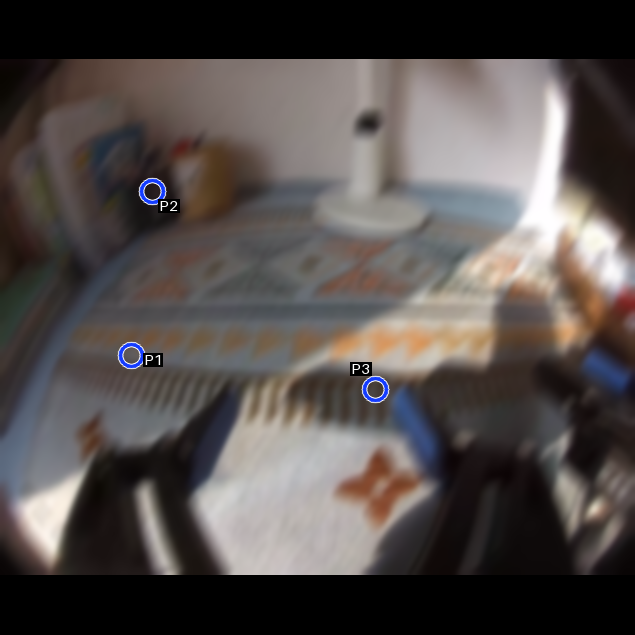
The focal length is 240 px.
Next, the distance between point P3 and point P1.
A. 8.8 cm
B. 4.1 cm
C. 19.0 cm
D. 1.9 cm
C.
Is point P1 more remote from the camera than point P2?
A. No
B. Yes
A.
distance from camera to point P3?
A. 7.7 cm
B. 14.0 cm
B.
